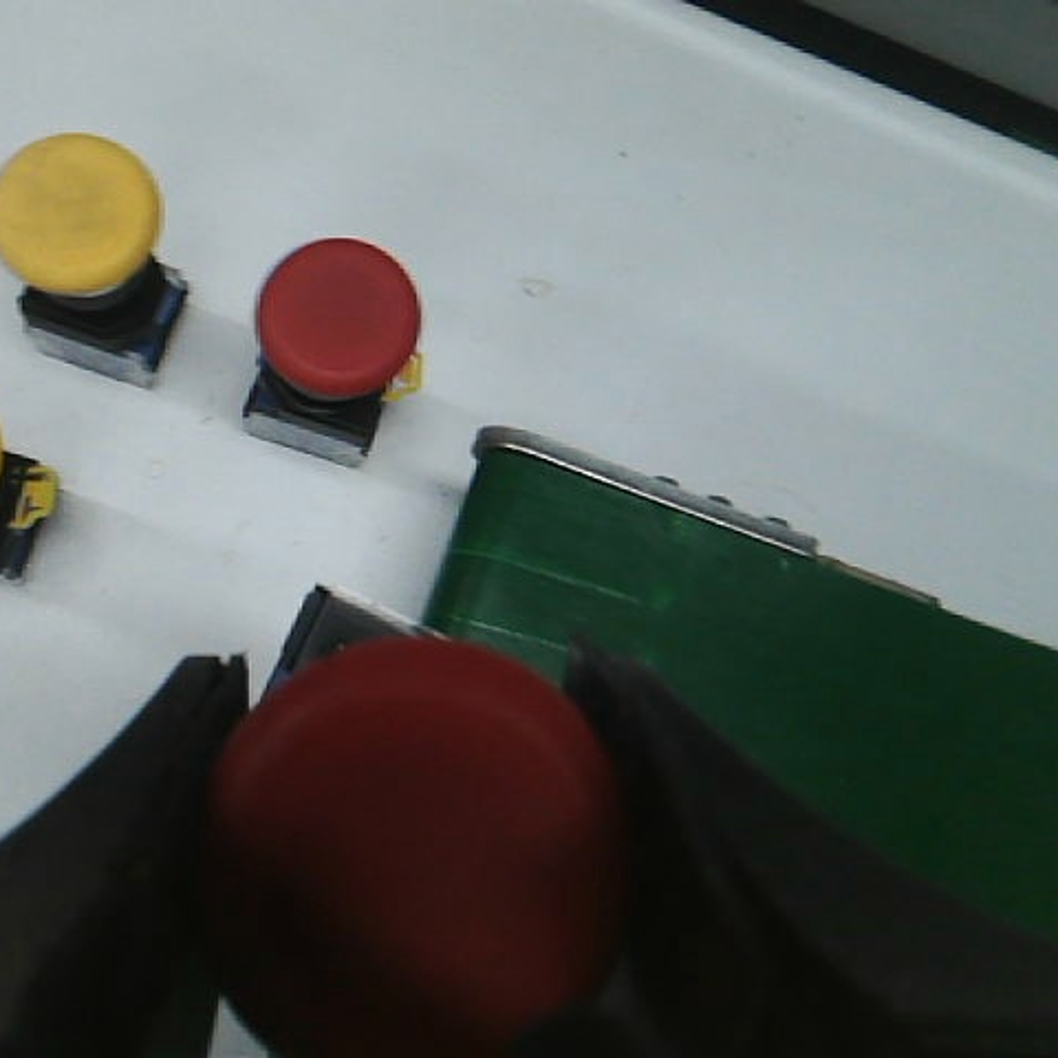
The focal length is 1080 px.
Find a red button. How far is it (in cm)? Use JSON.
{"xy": [338, 307], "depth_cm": 24.5}
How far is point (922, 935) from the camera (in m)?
0.068
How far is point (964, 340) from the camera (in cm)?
35.0
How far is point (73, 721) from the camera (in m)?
0.288
